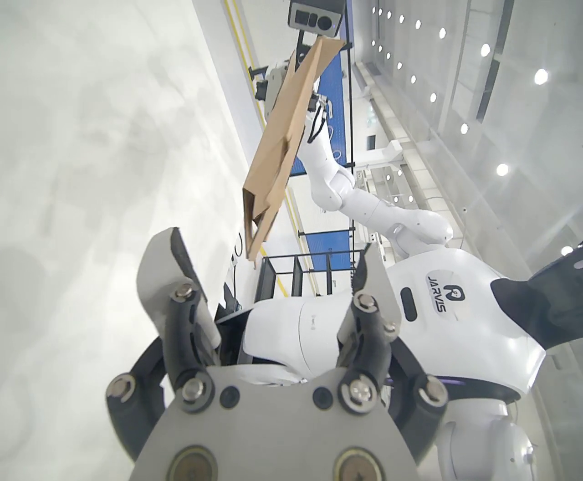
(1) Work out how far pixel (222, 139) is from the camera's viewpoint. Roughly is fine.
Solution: 2 feet
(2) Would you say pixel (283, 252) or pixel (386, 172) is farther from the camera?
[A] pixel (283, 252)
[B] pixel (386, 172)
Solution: B
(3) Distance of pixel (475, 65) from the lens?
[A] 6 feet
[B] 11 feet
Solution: B
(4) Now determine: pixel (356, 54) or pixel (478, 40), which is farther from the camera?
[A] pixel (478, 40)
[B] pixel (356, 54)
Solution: B
